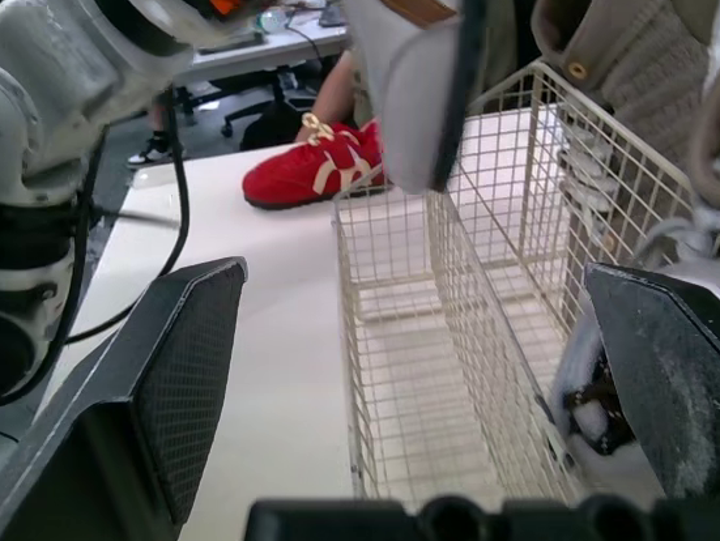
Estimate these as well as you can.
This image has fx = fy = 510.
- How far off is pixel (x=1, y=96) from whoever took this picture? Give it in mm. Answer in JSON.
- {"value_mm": 208}
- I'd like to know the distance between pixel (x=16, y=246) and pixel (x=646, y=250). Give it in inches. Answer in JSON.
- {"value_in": 11.1}
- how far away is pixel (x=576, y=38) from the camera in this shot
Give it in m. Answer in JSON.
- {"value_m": 0.221}
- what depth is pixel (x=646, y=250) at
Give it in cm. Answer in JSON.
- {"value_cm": 20.2}
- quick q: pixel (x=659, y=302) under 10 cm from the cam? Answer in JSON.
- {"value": true}
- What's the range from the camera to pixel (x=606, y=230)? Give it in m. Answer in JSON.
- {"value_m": 0.260}
